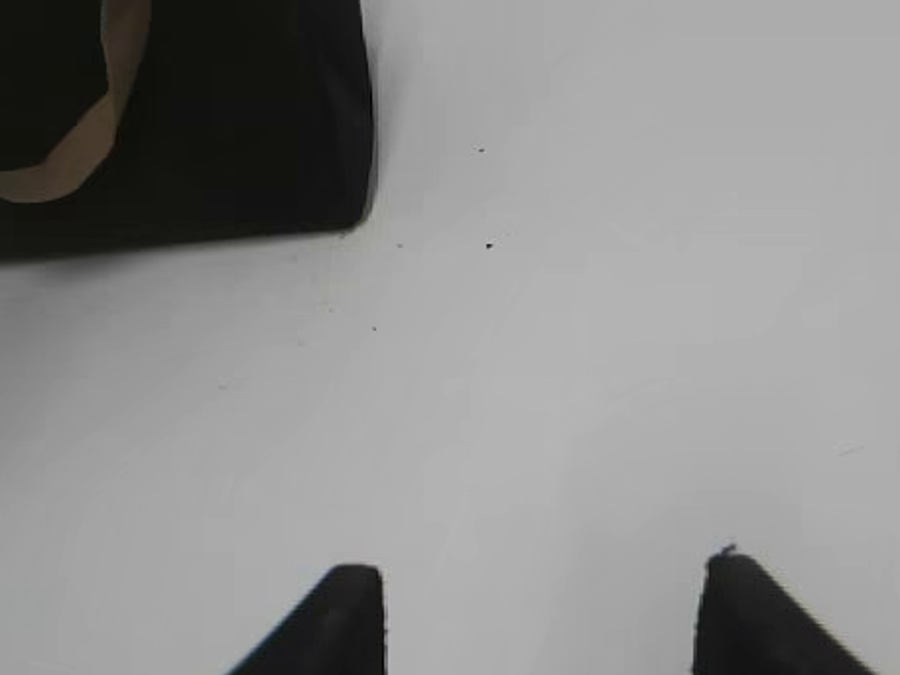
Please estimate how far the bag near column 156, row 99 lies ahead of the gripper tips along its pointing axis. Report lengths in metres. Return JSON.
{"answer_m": 0.316}
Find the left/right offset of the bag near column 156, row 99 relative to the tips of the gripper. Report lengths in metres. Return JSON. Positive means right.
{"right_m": -0.149}
